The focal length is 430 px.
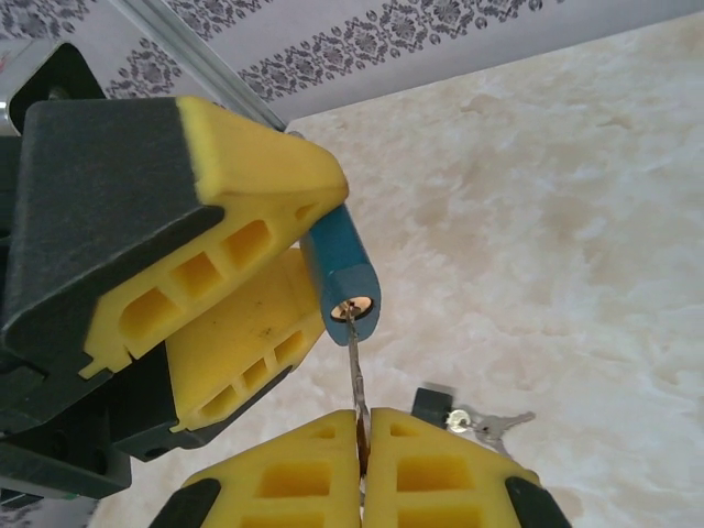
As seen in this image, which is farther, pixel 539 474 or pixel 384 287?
pixel 384 287

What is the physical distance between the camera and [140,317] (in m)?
0.084

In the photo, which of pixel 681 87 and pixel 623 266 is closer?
pixel 623 266

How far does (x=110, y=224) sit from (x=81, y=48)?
666mm

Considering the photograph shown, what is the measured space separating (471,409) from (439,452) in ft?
0.914

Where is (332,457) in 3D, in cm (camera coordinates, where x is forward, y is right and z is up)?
(7.0, -0.3, -3.1)

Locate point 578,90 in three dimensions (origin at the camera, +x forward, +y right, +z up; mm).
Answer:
(411, 216, 171)

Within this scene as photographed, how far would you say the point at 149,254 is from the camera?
0.073 m

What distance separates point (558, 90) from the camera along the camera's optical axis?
0.426m

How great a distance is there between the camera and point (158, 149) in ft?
0.274

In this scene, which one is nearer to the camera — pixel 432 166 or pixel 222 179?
pixel 222 179

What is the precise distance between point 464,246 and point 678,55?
0.240m

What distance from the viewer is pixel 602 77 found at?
402 millimetres

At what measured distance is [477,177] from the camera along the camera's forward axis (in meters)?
0.434

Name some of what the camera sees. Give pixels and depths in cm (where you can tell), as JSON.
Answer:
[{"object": "thin silver key", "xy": [354, 369]}, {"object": "black lock", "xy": [432, 400], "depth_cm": 33.7}, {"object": "brass keyhole", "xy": [352, 308], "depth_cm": 10.8}]

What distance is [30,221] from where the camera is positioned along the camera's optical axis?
7.3cm

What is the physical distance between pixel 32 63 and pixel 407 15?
0.478m

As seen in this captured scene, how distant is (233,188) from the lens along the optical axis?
0.258 feet
